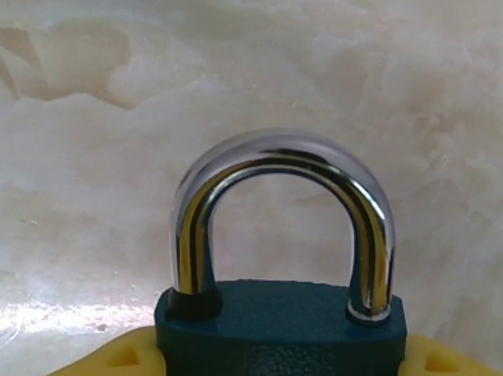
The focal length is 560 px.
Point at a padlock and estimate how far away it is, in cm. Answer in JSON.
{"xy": [281, 366], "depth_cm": 7.3}
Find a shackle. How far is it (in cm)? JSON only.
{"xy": [263, 152], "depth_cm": 7.3}
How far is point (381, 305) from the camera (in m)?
0.078
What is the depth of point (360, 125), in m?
0.235
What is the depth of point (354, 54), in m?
0.224
